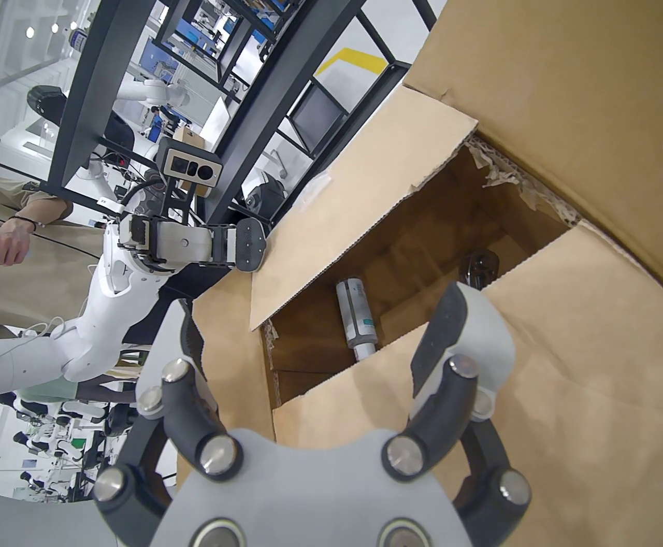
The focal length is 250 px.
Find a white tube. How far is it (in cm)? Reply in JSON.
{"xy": [355, 321], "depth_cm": 30.9}
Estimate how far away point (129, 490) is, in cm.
5.3
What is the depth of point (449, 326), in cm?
8.4
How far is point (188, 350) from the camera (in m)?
0.084
